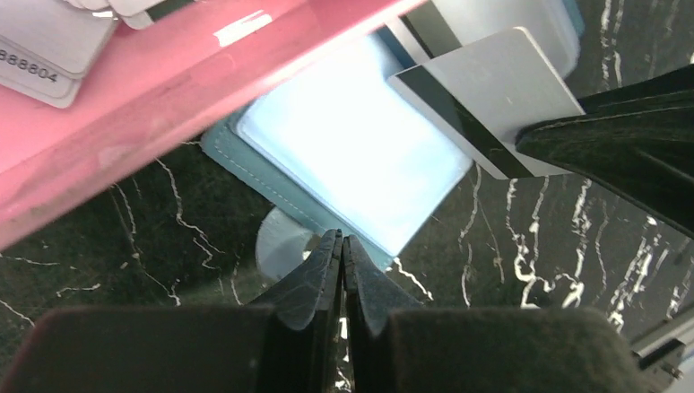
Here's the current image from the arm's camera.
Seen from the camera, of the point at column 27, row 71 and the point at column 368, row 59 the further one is the point at column 368, row 59.
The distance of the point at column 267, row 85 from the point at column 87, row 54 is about 69 millimetres.
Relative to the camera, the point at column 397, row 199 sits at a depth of 173 millimetres.
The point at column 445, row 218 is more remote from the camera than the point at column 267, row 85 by 133 millimetres.
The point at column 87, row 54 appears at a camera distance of 105 millimetres.
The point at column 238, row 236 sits 157 millimetres from the camera.
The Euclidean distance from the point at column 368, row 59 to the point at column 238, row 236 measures 86 millimetres.
